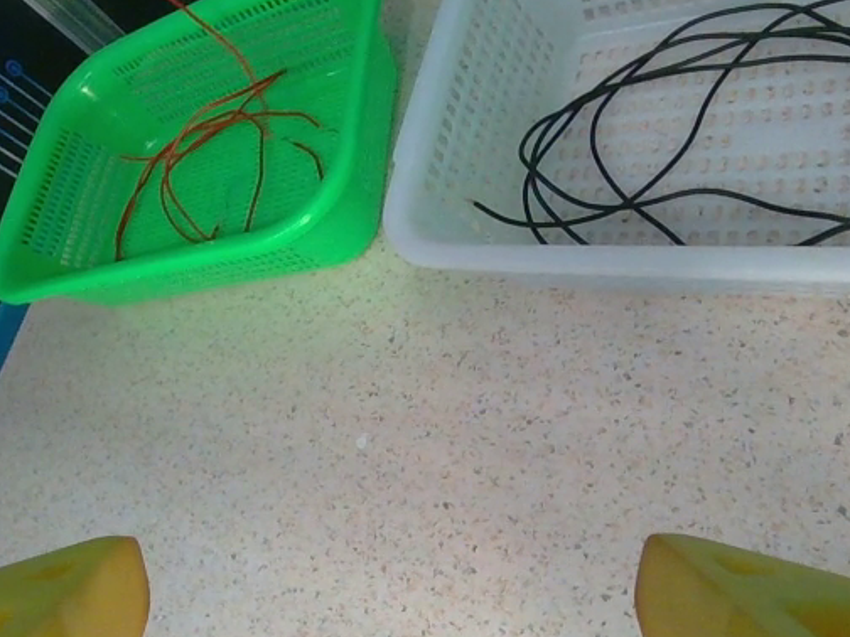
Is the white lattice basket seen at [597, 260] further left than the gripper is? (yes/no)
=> no
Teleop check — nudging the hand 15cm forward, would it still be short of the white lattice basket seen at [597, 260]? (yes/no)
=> yes
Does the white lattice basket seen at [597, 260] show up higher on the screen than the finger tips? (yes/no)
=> yes
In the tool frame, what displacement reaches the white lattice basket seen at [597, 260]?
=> right: 8.8cm, down: 2.5cm, forward: 19.0cm
